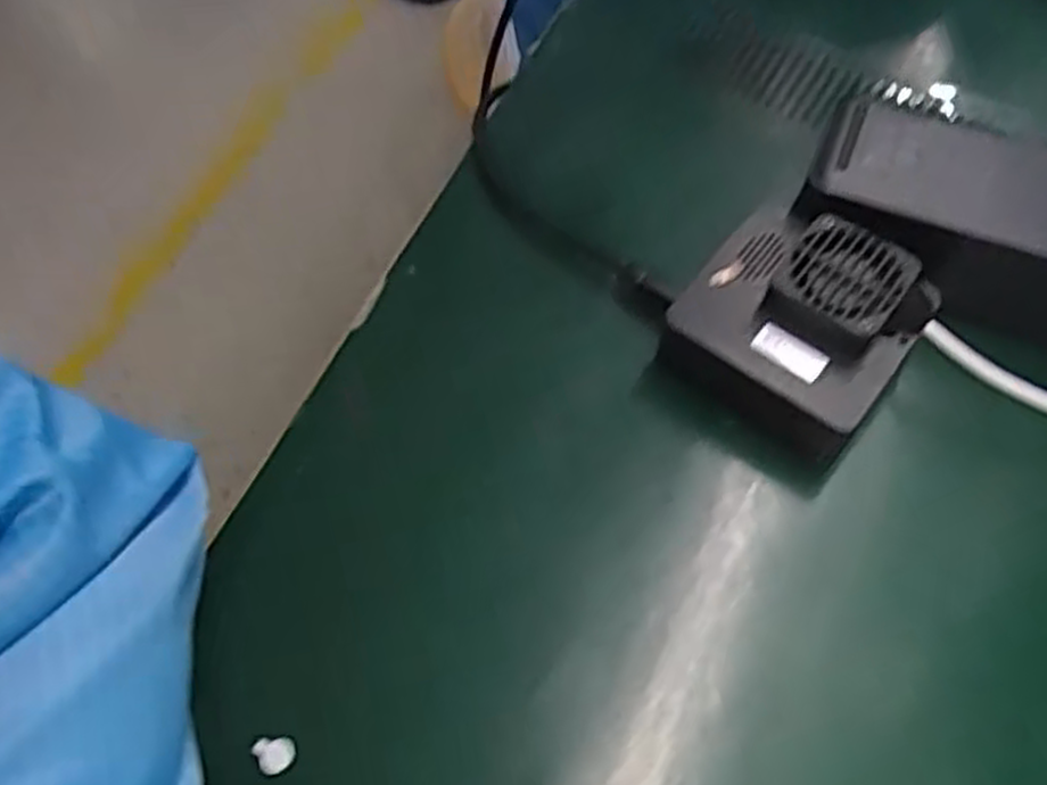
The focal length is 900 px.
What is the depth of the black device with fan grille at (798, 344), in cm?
32.8
